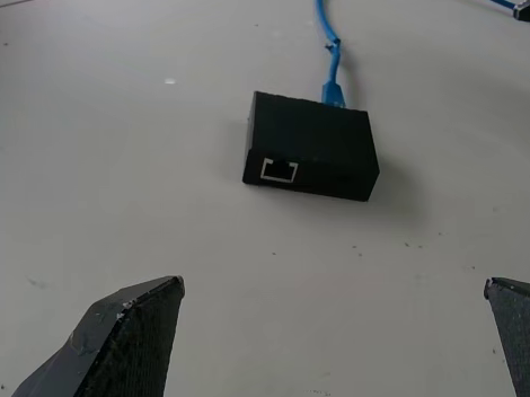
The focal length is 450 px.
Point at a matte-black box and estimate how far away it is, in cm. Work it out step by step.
Position in the image: (308, 147)
Opposite edges: (249, 137), (376, 156)
Size in the image = √((376 − 249)² + (156 − 137)²) = 128 px
Real size ≈ 5.8 cm
Distance = focal length × real size ÷ size in the image = 450 × 5.8 ÷ 128 = 20.4 cm
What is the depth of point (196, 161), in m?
0.199
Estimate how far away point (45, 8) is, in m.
0.243
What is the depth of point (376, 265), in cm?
18.8
